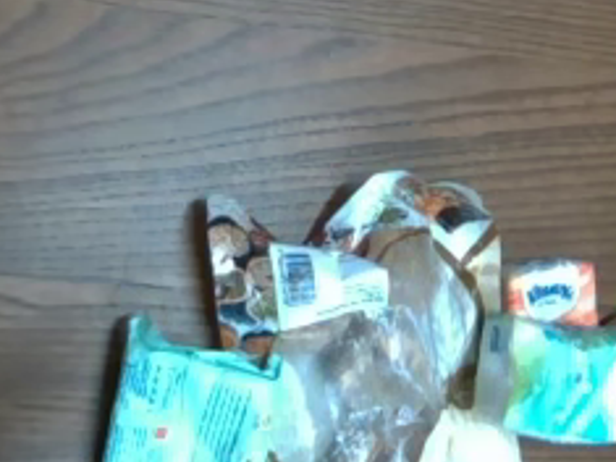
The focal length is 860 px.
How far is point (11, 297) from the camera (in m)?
0.367
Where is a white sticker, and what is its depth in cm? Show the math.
Position in the image: (331, 282)
Opposite edges: (277, 287), (386, 275)
Size in pixels = √((386 - 277)² + (287 - 275)²) = 110 px
Actual size ≈ 4.8 cm
Depth = focal length × actual size / size in pixels = 860 × 4.8 / 110 = 37.5 cm
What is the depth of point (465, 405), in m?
0.412
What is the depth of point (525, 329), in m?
0.378
